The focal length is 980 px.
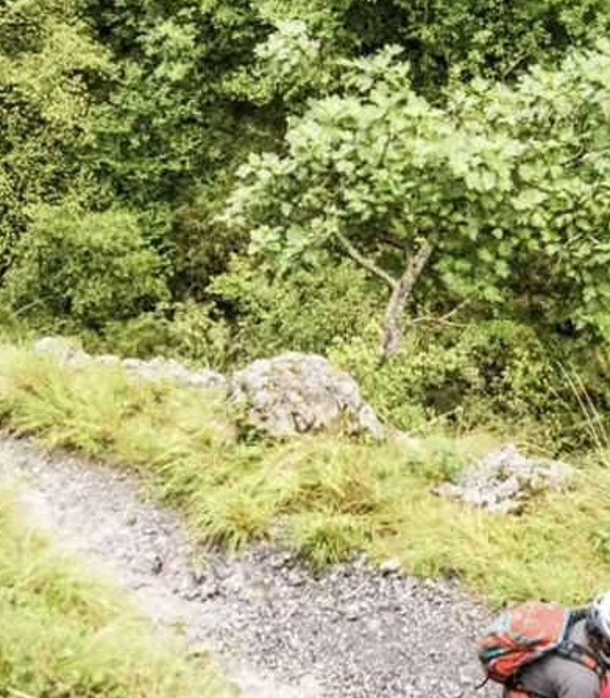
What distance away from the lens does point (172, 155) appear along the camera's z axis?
14.9 m

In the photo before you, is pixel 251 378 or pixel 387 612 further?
pixel 251 378

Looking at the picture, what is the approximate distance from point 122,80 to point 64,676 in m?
11.9

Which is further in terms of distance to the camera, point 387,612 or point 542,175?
point 542,175

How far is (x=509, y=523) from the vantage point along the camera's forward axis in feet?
26.1

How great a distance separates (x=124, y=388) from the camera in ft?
30.6

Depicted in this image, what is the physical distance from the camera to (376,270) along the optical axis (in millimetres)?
9916

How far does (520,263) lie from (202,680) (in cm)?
923

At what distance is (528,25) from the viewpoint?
47.0 ft

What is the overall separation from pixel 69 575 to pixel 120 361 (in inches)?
169

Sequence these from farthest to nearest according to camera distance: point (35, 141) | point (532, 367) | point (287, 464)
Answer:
point (35, 141) > point (532, 367) > point (287, 464)

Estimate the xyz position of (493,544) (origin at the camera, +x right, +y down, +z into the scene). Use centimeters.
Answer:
(138, 142, 774)

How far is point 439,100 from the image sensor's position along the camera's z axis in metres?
14.5

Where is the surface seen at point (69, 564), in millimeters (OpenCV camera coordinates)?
(-1551, 1386, 6473)

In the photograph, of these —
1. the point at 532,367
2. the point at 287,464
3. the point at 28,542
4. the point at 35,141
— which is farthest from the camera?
the point at 35,141

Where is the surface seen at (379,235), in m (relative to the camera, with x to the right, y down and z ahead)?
(0.88, -1.41, 12.00)

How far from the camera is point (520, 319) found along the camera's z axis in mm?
12862

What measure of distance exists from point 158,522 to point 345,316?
4650 mm

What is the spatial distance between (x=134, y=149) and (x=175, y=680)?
35.7ft

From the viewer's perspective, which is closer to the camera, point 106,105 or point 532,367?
point 532,367

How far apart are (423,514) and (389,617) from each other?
0.97 m

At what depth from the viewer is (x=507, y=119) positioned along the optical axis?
30.8ft

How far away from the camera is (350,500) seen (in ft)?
26.3
